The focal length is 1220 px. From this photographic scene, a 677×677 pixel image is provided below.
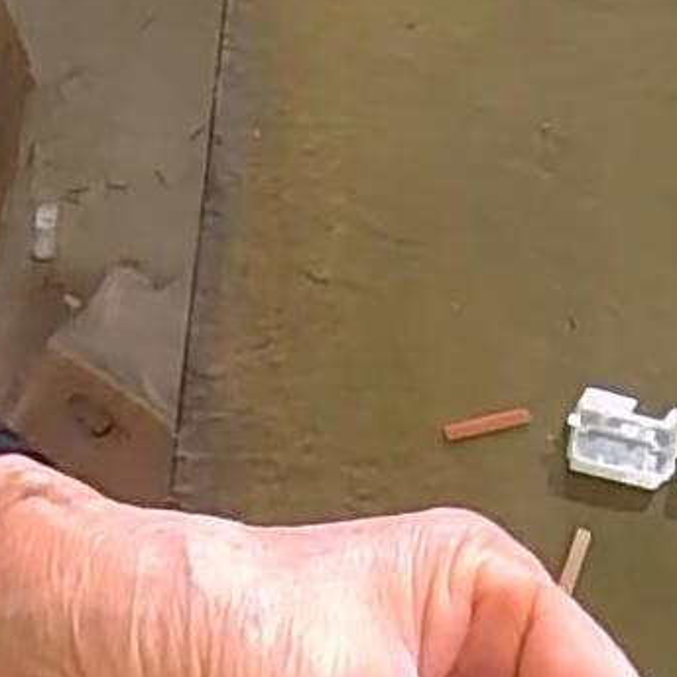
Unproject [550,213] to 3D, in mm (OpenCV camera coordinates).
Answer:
(58, -34, 332)

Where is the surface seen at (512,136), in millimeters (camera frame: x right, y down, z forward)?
(49, -57, 342)

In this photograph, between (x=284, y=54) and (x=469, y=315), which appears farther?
(x=284, y=54)

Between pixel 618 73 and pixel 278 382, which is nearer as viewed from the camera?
pixel 278 382

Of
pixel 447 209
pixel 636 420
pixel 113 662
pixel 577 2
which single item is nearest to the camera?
pixel 113 662

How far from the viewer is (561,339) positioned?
0.315 m

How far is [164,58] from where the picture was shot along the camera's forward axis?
1.246 metres

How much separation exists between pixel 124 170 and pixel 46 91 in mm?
112

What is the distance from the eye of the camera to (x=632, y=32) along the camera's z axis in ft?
1.170

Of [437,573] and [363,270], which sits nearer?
[437,573]

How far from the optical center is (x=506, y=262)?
326 millimetres

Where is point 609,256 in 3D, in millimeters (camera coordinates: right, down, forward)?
(73, -22, 326)

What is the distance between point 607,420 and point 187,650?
0.464 ft

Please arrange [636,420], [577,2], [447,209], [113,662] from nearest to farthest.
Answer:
[113,662] → [636,420] → [447,209] → [577,2]

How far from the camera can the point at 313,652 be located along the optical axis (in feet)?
0.627

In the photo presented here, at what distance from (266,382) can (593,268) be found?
0.304ft

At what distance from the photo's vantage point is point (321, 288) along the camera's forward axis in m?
0.320

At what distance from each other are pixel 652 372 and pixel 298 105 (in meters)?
0.123

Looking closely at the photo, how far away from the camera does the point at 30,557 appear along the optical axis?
0.217m

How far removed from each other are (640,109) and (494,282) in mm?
71

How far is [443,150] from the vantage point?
34.0cm

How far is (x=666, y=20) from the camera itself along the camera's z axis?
14.17 inches

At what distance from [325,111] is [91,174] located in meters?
0.857
